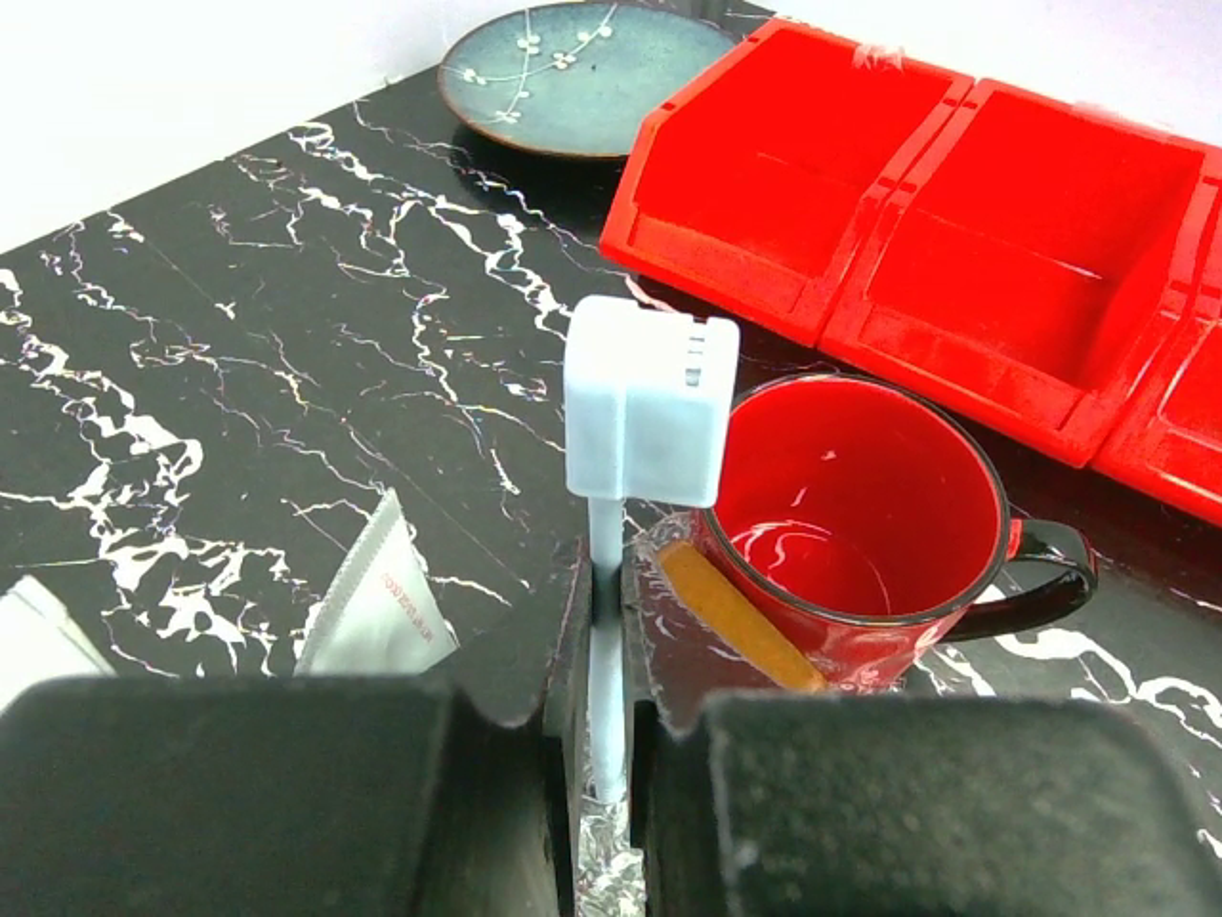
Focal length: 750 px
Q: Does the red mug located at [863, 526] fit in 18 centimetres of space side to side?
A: Yes
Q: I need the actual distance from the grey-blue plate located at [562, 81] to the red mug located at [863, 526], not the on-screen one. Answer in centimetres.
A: 40 centimetres
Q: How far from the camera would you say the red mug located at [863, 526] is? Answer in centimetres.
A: 28 centimetres
